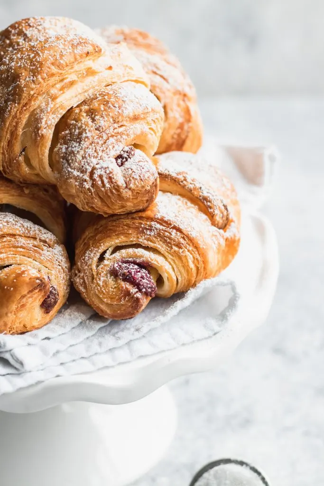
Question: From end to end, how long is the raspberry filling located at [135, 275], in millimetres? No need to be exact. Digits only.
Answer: 27

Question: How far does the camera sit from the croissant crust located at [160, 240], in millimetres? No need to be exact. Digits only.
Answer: 507

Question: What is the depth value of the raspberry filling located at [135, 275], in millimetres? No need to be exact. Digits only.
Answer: 500

